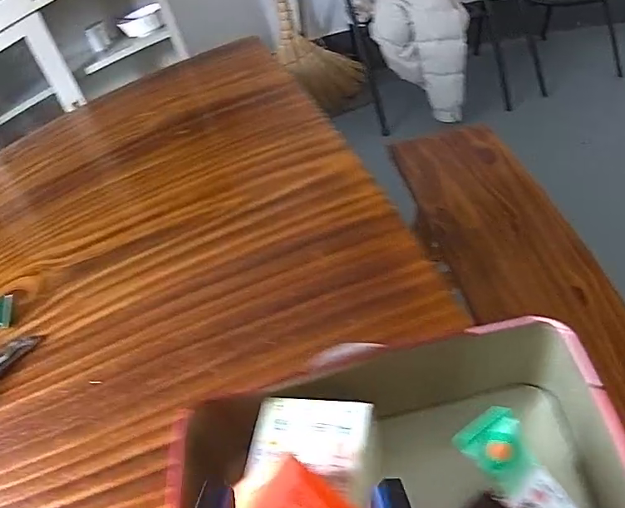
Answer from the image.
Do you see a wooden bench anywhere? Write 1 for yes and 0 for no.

1

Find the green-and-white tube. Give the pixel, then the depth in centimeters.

[536, 503], 18.0 cm

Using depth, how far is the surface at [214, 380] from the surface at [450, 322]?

approx. 14.3 cm

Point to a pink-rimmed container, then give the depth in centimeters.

[553, 433], 21.9 cm

